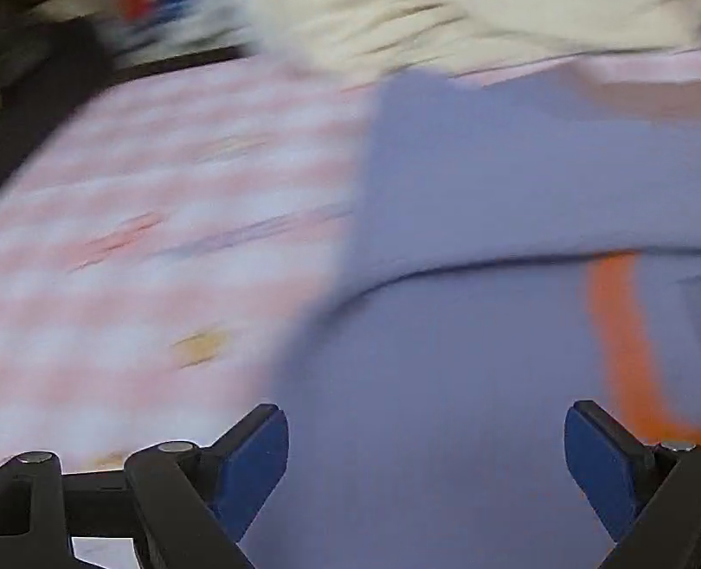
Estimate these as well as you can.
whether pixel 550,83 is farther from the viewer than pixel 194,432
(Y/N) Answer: Y
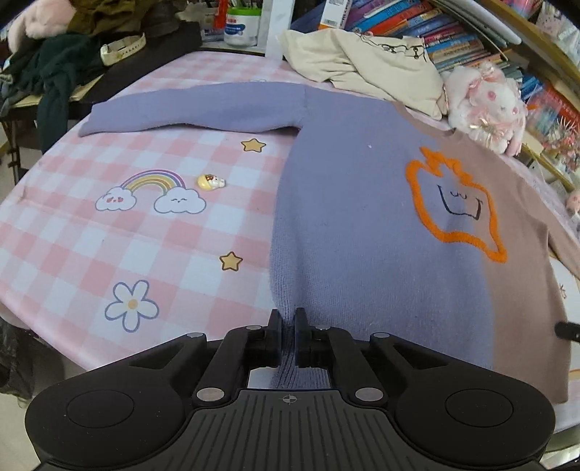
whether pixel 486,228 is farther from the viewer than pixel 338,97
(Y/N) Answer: N
